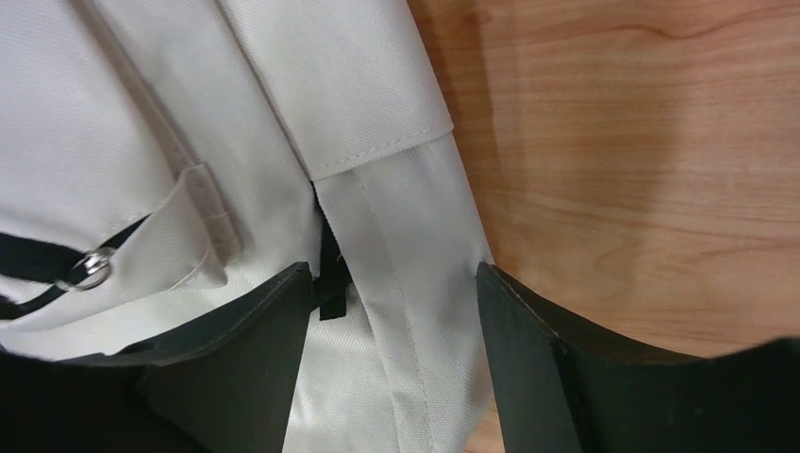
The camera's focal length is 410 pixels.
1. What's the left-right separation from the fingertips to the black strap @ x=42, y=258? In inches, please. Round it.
4 inches to the left.
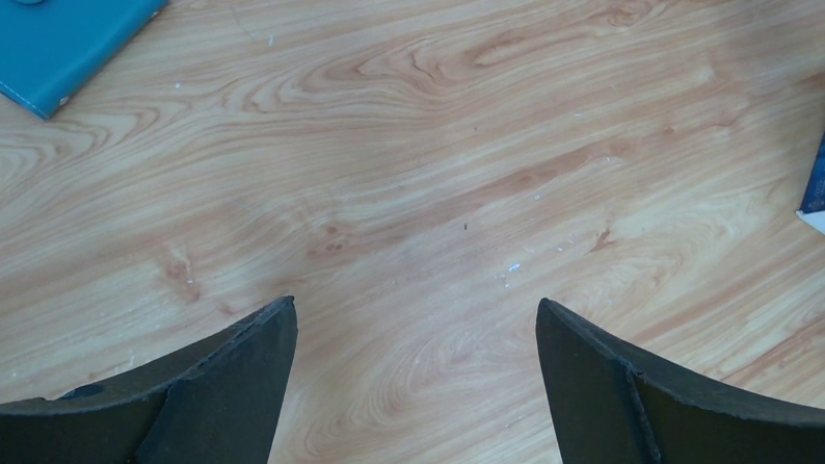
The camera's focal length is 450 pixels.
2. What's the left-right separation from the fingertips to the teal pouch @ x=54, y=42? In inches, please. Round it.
8 inches to the left.
